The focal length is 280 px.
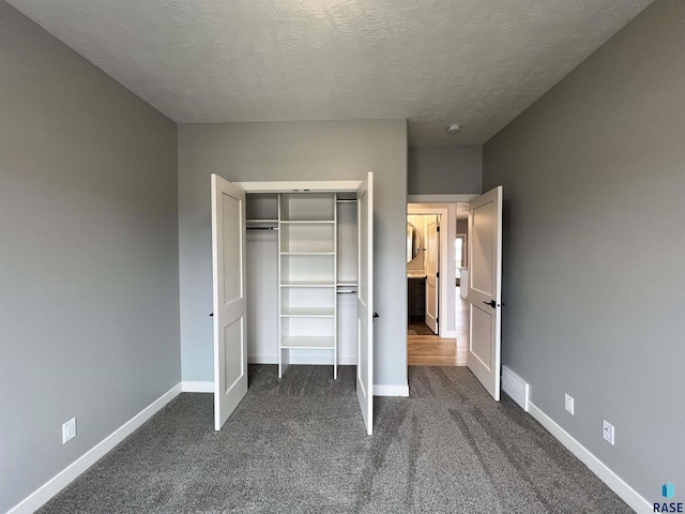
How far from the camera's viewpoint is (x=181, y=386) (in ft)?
9.26

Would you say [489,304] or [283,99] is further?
[489,304]

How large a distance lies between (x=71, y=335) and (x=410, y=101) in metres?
2.93

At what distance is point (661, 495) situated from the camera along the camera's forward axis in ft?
4.62

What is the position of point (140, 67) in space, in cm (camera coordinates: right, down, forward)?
(-139, -130, 194)

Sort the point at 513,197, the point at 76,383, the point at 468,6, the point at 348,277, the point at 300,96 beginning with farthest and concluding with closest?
1. the point at 348,277
2. the point at 513,197
3. the point at 300,96
4. the point at 76,383
5. the point at 468,6

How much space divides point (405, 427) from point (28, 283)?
2.61 m

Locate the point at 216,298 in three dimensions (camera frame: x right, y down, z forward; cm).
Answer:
(-97, 32, 218)

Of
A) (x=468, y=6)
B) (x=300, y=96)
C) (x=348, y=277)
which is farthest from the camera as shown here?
(x=348, y=277)

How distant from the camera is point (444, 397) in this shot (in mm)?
2699

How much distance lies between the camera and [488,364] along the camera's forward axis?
284 cm

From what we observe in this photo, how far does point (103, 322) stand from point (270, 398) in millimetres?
1493

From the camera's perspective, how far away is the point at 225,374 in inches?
92.2

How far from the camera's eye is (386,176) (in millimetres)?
2693

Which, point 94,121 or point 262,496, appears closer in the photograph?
point 262,496

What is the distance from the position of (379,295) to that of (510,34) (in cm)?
207

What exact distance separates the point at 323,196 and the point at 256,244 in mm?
982

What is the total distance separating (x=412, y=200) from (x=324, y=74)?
1877mm

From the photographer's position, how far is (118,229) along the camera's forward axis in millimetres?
2113

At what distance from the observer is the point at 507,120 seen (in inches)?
108

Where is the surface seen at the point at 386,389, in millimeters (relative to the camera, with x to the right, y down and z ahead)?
(432, 1286, 2750)

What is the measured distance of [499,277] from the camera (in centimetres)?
261

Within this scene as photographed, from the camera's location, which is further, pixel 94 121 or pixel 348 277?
pixel 348 277
